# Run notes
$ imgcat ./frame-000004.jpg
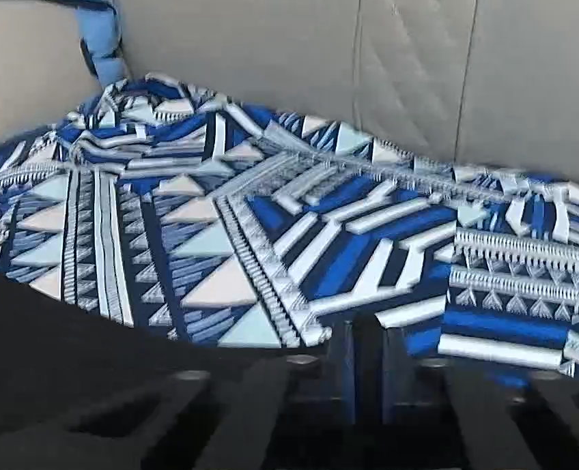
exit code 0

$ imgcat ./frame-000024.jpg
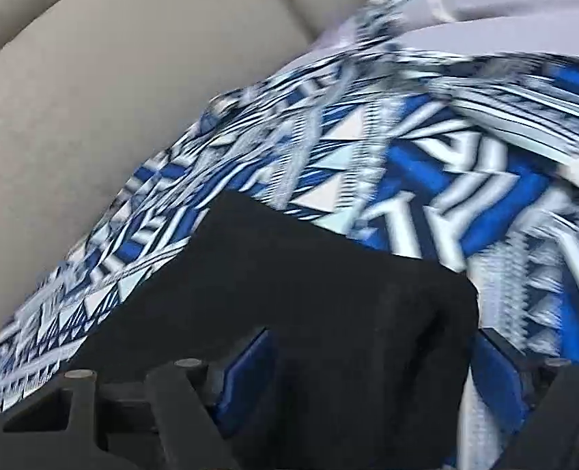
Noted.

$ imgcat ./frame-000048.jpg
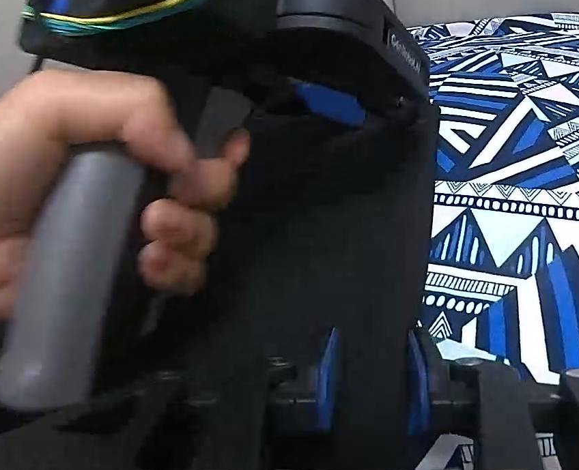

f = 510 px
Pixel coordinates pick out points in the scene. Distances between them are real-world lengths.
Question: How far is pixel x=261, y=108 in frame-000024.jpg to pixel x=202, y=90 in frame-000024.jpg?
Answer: 13.8 centimetres or so.

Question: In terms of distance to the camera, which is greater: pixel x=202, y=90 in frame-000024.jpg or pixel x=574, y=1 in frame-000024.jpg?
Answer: Pixel x=202, y=90 in frame-000024.jpg is the more distant one.

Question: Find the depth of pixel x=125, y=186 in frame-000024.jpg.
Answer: Roughly 52.0 centimetres.

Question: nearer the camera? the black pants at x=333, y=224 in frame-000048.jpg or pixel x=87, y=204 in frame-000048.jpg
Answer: Pixel x=87, y=204 in frame-000048.jpg is closer.

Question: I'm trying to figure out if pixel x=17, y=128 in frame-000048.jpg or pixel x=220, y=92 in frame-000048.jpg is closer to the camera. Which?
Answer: Pixel x=17, y=128 in frame-000048.jpg is closer to the camera.

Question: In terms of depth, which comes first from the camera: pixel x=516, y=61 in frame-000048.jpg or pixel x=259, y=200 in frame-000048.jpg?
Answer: Pixel x=259, y=200 in frame-000048.jpg is in front.

